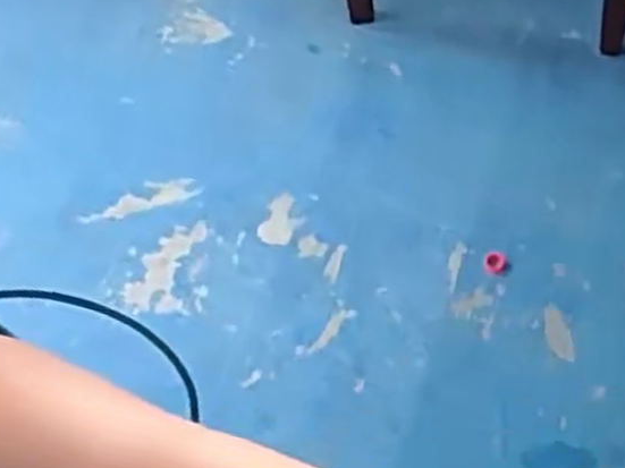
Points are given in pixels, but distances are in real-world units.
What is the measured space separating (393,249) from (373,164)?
0.285m

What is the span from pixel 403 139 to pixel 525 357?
0.495 m

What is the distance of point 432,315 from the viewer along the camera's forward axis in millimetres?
1170

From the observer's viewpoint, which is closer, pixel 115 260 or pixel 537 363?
pixel 537 363

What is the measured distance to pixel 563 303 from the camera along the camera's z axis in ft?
3.945

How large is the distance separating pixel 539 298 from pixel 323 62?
572 millimetres

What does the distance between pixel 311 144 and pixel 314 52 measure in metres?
0.155

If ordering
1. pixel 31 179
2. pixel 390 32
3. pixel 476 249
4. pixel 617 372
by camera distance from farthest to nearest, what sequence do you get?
1. pixel 390 32
2. pixel 31 179
3. pixel 476 249
4. pixel 617 372

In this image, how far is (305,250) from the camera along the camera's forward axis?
1298 millimetres

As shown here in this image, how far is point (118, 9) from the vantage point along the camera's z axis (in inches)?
66.11

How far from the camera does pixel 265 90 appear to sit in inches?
60.24

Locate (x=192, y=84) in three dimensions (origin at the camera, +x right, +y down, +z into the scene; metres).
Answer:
(-0.194, -0.246, 1.542)

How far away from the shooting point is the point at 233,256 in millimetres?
1306

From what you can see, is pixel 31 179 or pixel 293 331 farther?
pixel 31 179

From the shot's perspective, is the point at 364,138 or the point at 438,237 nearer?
the point at 438,237

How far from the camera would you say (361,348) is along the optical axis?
120.4 cm

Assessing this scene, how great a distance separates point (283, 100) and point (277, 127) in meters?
0.048

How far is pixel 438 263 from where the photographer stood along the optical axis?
125.2cm

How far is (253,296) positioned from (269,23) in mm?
515

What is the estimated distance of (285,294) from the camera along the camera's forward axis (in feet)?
4.145

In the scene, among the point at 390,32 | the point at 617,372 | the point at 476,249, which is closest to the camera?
the point at 617,372

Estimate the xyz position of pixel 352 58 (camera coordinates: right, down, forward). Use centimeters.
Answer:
(6.9, -29.6, 153.0)

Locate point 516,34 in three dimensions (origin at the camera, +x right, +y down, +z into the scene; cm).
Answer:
(35.7, -35.0, 154.6)
